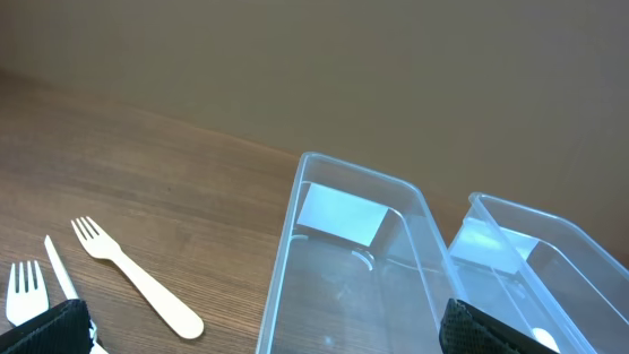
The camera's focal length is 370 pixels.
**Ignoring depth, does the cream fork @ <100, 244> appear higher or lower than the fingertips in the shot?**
higher

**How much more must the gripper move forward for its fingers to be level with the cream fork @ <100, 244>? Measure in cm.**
20cm

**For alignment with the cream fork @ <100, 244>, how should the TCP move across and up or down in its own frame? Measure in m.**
left by 0.15m / down by 0.12m

